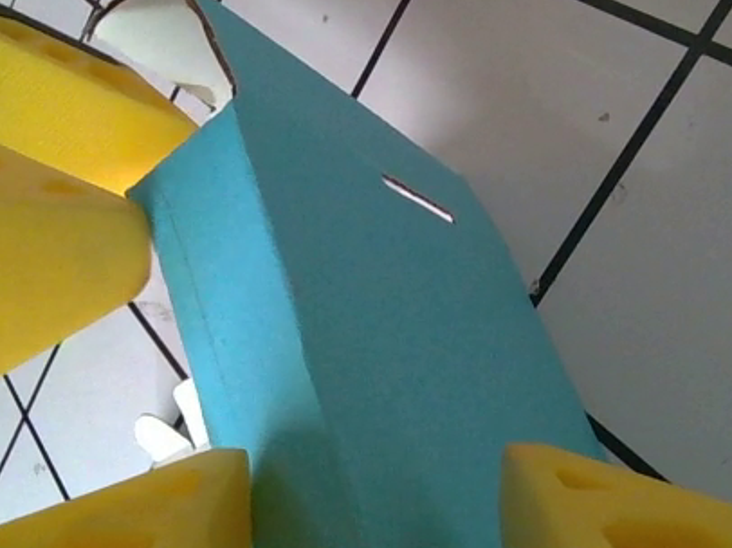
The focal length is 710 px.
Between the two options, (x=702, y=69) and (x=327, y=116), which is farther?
(x=702, y=69)

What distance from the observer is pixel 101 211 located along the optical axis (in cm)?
10.5

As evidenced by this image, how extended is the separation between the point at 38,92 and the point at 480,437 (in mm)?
114

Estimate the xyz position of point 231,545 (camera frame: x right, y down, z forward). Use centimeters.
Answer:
(-1.5, 3.1, 8.3)

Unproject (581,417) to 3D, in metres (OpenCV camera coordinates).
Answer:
(0.056, 0.037, 0.187)

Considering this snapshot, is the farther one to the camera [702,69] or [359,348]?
[702,69]

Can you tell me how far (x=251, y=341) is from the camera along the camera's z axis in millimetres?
95

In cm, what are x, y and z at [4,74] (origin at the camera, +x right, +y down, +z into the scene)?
(-7.7, -4.2, 14.7)

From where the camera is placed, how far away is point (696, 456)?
0.586ft

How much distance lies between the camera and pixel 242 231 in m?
0.098

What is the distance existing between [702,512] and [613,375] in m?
0.124

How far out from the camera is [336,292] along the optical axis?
104mm

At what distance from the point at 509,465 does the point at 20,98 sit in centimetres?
12.6

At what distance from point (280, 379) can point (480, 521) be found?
3.9cm

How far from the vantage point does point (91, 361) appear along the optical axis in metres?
0.347

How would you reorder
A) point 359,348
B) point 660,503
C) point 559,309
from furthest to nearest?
point 559,309 > point 359,348 > point 660,503

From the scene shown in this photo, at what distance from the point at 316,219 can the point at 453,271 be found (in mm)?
54

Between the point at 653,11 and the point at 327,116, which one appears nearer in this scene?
the point at 327,116

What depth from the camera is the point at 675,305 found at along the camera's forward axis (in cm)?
18.4

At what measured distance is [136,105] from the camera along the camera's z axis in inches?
5.95

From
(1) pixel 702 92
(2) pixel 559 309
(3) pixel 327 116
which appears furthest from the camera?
(2) pixel 559 309

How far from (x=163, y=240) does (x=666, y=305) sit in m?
0.134

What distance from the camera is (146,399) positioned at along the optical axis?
1.040 feet
